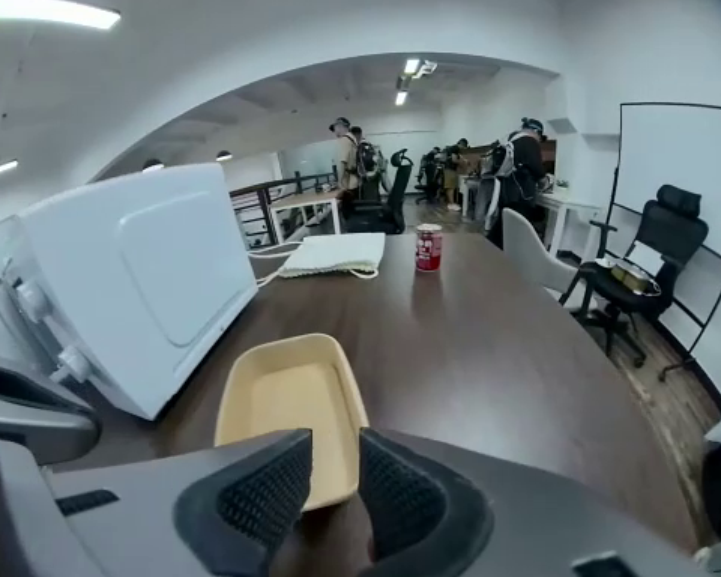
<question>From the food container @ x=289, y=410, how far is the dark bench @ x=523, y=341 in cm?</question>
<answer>29.8</answer>
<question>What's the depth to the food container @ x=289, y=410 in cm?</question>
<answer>19.5</answer>
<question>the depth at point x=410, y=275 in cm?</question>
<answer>45.2</answer>
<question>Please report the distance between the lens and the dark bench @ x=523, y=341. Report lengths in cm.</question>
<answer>26.3</answer>
